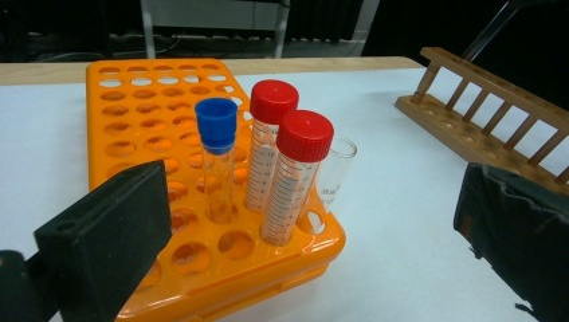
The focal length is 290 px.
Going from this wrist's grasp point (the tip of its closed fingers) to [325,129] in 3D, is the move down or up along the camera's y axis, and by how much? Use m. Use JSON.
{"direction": "up", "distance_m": 0.019}

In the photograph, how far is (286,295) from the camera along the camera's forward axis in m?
0.182

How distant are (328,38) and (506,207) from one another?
264.0cm

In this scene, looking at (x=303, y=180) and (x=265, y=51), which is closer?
(x=303, y=180)

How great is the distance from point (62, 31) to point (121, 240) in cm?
186.1

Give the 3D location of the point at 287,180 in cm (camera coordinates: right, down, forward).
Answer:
(0.1, 0.8, 12.0)

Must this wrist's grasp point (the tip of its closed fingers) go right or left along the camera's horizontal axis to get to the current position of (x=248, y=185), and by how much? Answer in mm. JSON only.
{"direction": "left", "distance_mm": 29}

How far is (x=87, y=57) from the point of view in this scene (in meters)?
1.587

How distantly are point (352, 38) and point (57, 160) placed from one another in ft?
8.988

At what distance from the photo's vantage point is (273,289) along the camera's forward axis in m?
0.165

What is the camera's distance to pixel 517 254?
0.205 feet

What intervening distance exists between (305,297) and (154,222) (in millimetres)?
135

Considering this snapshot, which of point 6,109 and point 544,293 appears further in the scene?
point 6,109

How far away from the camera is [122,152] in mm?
187

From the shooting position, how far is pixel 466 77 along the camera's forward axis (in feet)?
1.065

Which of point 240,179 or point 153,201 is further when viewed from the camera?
point 240,179

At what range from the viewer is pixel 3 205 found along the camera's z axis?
0.632ft

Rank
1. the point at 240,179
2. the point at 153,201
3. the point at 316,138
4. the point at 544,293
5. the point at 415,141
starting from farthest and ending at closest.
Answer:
the point at 415,141 > the point at 240,179 > the point at 316,138 > the point at 153,201 > the point at 544,293

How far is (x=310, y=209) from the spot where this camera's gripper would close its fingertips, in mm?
45

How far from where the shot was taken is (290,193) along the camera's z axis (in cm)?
12.5

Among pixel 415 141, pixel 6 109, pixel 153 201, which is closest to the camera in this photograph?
pixel 153 201

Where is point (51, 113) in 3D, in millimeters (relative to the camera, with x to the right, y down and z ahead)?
(-218, -45, 270)

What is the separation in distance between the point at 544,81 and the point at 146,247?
46.32 inches

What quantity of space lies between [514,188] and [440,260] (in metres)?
0.189

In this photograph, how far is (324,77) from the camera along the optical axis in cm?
44.6

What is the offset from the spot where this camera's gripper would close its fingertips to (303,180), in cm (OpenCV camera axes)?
(-0.2, 0.0, 0.6)

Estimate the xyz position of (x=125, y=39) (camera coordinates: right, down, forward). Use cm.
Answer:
(-101.5, -77.8, 184.3)
